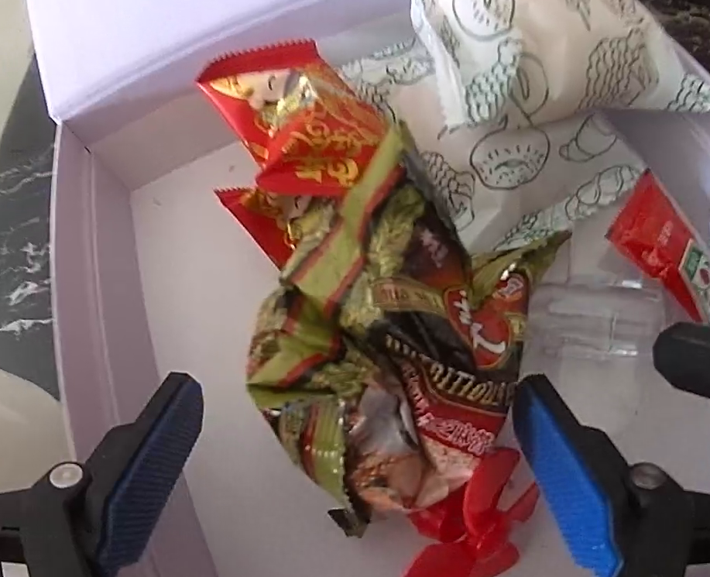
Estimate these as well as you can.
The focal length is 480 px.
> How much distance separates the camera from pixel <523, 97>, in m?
0.120
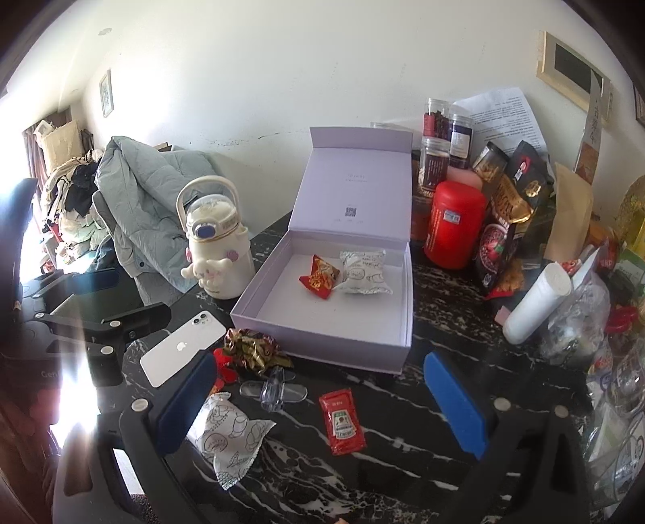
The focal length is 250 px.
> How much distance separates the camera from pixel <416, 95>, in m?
0.444
